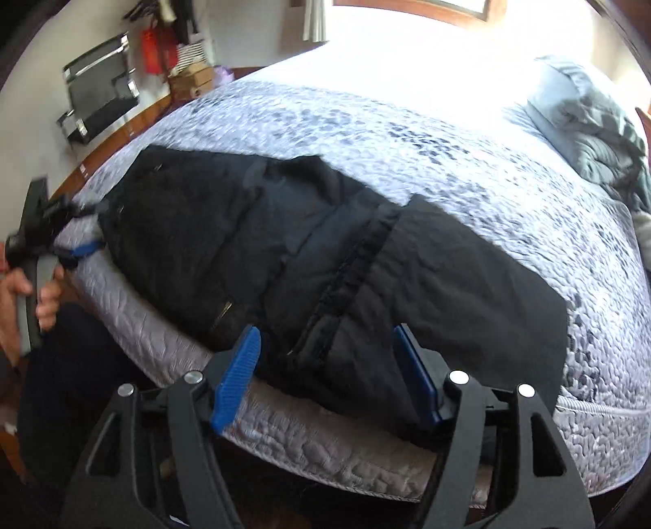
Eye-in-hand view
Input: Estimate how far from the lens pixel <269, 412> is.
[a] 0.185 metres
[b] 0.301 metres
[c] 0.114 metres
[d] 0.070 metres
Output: a
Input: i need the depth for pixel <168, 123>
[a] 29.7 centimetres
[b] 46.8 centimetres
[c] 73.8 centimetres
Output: b
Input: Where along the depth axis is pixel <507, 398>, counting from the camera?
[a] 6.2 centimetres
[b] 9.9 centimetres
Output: a
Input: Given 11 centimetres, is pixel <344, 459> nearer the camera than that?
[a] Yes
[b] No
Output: b
